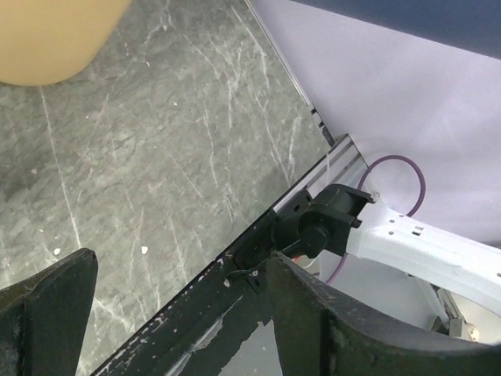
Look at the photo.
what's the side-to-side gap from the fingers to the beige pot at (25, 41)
Left by 6.1 inches.
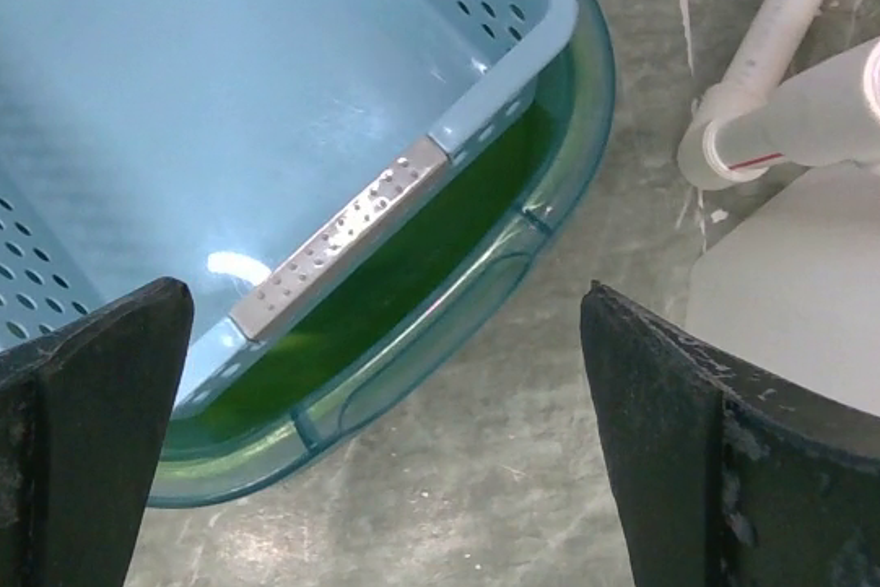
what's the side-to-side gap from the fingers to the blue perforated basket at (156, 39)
Left by 4.5 inches.
